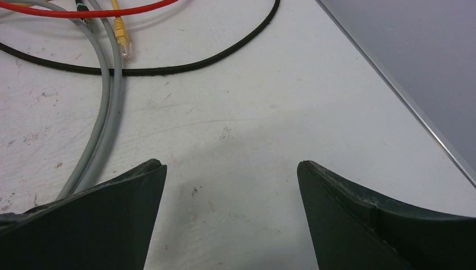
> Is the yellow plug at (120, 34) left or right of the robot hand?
For the yellow plug at (120, 34), it's left.
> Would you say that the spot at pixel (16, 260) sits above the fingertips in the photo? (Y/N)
N.
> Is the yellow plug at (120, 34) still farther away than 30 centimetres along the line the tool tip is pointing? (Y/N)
N
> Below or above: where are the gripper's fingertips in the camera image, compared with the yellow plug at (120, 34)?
The gripper's fingertips appear below the yellow plug at (120, 34) in the camera image.
